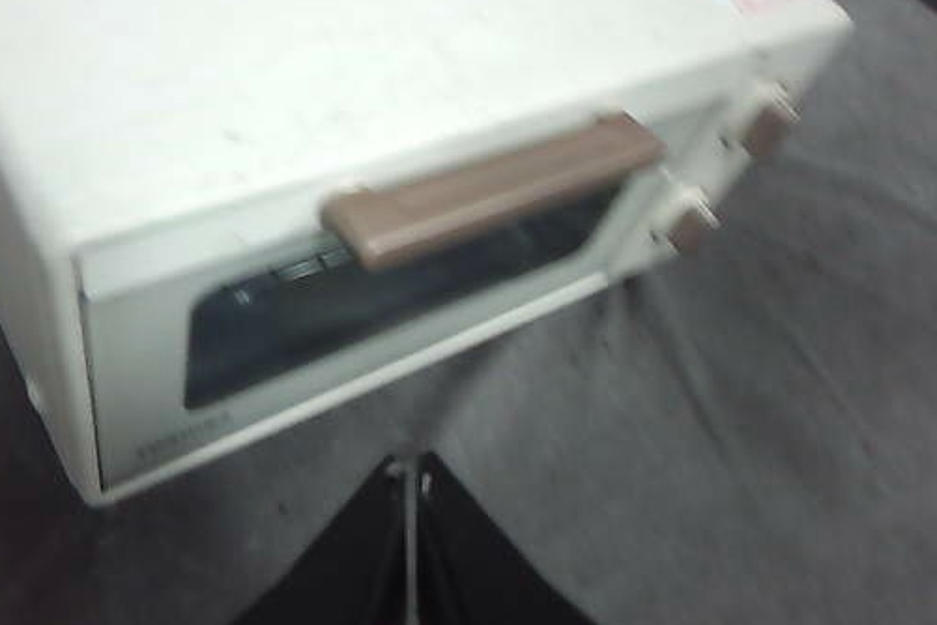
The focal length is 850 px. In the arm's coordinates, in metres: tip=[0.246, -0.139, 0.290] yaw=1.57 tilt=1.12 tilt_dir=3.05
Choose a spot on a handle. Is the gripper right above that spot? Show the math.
Handle: at (391, 227)
Going straight down, the gripper lands: below the picture
Gap right in the picture ≈ 0.006 m
Gap up in the picture ≈ 0.121 m
Picture right, in the arm's axes = (cos(yaw), sin(yaw)) = (cos(1.57), sin(1.57)) = (0.001, 1.000)
Picture up, in the arm's axes = (-sin(yaw), cos(yaw)) = (-1.000, 0.001)
Move = gap right × picture right + gap up × picture up = 0.006 × (0.001, 1.000) + 0.121 × (-1.000, 0.001) = (-0.121, 0.006) m
Target = tip + move = (0.246, -0.139) + (-0.121, 0.006) = (0.125, -0.133) m
Distance to move = √((-0.121)² + 0.006²) = 0.121 m
Lined up (within 0.02 m)? 0.121 ≥ 0.02, so no
